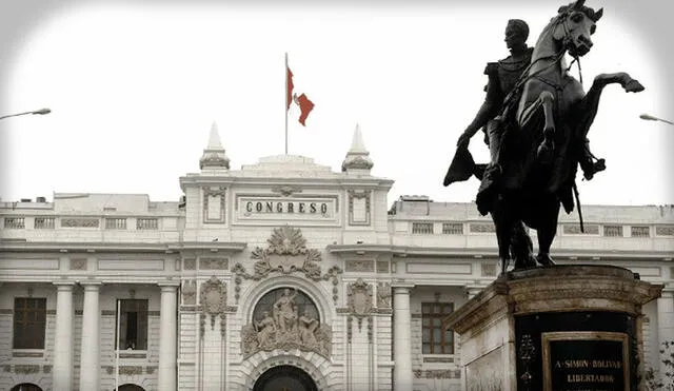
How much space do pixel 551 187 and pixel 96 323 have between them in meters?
42.6

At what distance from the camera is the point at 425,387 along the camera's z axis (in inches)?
2169

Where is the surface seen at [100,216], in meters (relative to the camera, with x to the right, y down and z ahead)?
(-9.39, 0.84, 55.12)

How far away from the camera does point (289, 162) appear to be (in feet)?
184

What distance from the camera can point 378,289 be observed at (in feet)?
179

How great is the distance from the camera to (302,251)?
54656mm

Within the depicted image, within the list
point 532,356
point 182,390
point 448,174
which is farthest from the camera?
point 182,390

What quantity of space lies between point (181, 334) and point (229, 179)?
6.34 meters

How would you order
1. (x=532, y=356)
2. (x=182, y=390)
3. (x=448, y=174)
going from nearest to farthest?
(x=532, y=356) < (x=448, y=174) < (x=182, y=390)

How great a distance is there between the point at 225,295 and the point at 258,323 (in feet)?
5.48

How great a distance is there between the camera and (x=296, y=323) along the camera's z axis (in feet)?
178

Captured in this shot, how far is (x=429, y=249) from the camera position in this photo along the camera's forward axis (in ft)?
181

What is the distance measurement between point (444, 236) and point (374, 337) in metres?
5.11

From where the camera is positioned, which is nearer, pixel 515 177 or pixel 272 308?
pixel 515 177

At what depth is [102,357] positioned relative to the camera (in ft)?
179

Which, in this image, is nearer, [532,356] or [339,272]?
[532,356]

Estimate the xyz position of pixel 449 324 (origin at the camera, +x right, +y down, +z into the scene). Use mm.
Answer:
(1233, 1412, 15250)

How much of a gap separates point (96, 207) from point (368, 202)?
11.7 meters

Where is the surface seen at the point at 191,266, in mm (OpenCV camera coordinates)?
(-5713, 2764, 54344)

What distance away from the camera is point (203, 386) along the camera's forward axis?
53.0m

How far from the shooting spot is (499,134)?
45.8 feet

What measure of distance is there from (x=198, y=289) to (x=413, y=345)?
8.91 m

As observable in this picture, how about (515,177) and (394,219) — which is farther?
(394,219)
